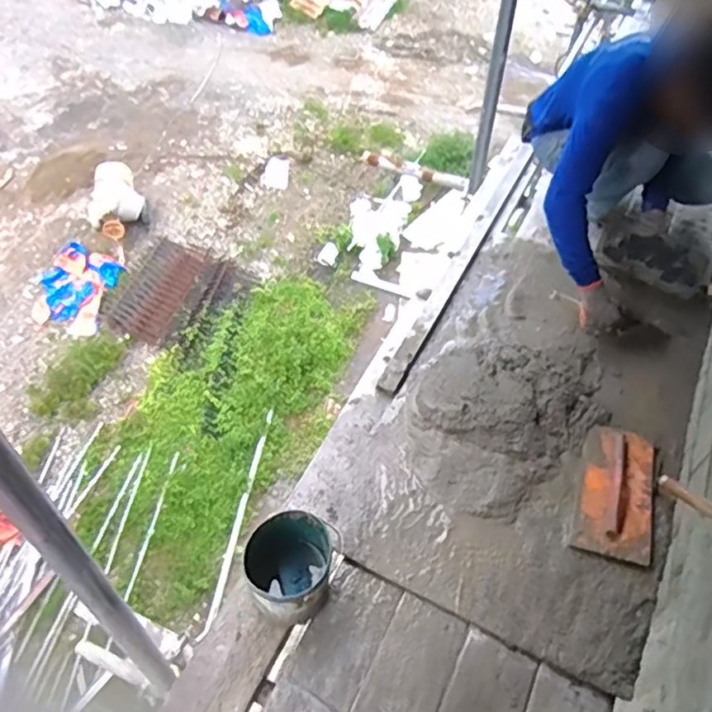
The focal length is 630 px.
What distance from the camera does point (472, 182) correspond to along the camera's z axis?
230.6cm

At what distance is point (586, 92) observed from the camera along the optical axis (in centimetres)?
170.5

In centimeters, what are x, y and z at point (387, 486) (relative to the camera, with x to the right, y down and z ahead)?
(7.6, 31.5, 150.5)

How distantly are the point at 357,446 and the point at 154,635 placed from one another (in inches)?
24.72

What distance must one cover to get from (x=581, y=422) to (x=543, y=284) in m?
0.54

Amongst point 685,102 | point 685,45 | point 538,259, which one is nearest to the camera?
point 685,45

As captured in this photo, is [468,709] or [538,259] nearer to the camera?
[468,709]

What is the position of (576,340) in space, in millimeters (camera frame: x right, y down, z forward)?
(631, -44, 1793)

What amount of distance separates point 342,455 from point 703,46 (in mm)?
1228

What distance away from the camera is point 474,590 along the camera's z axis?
52.94 inches

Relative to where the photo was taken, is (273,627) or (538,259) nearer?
(273,627)

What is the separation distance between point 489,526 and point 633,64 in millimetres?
1177

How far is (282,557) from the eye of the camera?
1290 millimetres

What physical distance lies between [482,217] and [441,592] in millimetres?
1300

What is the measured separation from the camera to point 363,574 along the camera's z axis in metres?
1.39

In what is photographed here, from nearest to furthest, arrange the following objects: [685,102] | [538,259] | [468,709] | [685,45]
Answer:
[468,709] → [685,45] → [685,102] → [538,259]

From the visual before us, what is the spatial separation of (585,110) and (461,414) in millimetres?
857

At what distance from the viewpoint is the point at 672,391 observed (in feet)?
5.53

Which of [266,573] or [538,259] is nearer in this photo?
[266,573]

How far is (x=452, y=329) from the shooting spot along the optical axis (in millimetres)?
1825

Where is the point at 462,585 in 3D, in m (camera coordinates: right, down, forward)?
(0.231, 0.496, 1.354)

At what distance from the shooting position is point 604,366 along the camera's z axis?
174.2cm

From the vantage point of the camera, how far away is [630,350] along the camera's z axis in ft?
5.81
